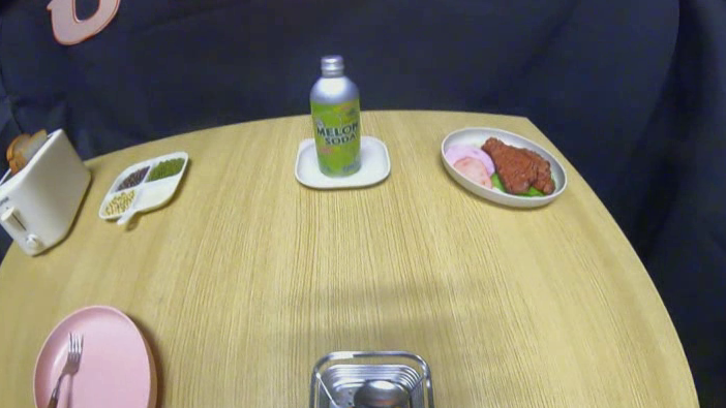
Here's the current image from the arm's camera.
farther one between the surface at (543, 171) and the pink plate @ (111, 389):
surface at (543, 171)
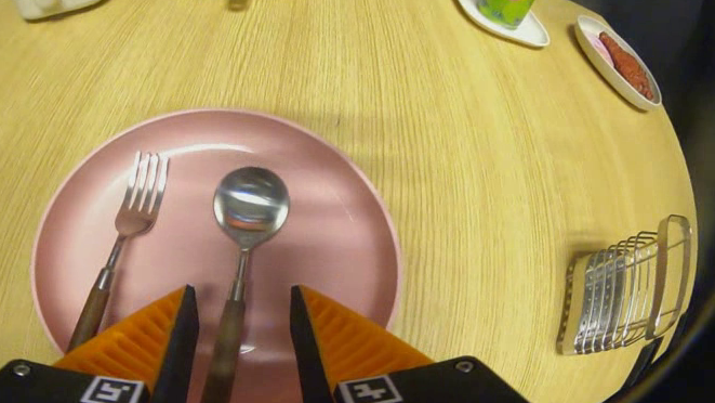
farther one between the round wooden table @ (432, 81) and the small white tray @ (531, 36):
small white tray
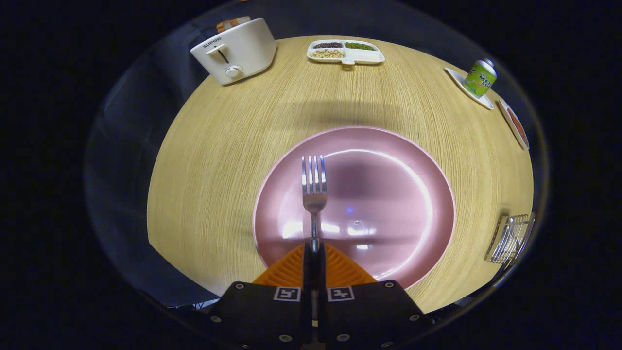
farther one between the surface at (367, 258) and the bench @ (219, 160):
bench @ (219, 160)
